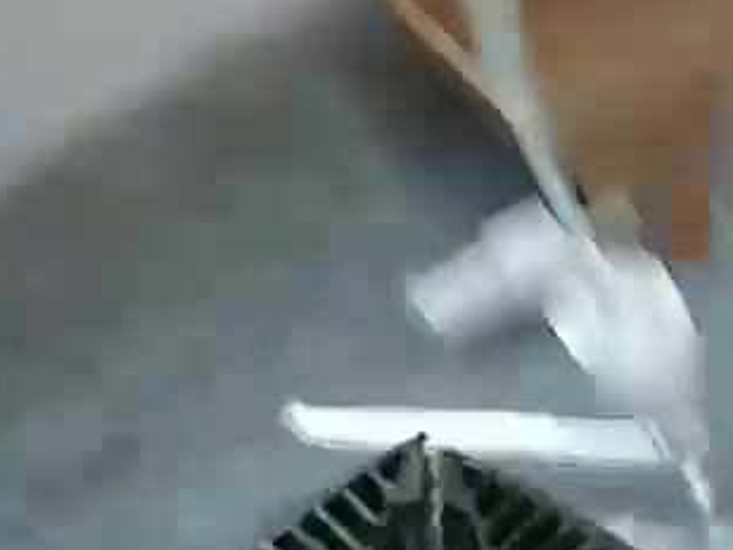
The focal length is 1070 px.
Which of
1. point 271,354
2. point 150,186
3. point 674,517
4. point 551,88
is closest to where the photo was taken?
point 674,517

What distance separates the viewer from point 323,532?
0.368 feet

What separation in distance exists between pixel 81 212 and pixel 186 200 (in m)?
0.03

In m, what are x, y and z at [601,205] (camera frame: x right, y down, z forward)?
(0.046, -0.014, 0.206)

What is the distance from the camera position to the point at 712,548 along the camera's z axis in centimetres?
15.4

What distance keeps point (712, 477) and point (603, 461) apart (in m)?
0.02

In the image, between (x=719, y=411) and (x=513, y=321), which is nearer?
(x=719, y=411)

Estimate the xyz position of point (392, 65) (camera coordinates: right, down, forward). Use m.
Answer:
(0.007, -0.053, 0.273)

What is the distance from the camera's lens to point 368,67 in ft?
0.91

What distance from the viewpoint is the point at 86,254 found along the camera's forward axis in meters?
0.28

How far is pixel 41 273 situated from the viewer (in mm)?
279

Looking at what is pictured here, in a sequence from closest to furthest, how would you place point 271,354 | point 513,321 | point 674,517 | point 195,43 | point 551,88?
point 674,517 → point 513,321 → point 271,354 → point 551,88 → point 195,43

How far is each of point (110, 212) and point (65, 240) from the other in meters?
0.01

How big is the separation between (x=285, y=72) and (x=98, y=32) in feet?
0.29

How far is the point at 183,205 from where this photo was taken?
0.27m

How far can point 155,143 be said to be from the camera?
11.66 inches

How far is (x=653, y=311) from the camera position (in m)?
0.19

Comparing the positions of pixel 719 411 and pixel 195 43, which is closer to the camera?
pixel 719 411

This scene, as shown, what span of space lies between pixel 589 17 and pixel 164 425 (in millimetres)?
142

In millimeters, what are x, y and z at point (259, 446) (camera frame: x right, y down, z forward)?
(-21, 33, 210)

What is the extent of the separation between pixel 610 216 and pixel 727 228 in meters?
0.02

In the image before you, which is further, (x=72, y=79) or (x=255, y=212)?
(x=72, y=79)

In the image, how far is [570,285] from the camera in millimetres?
199
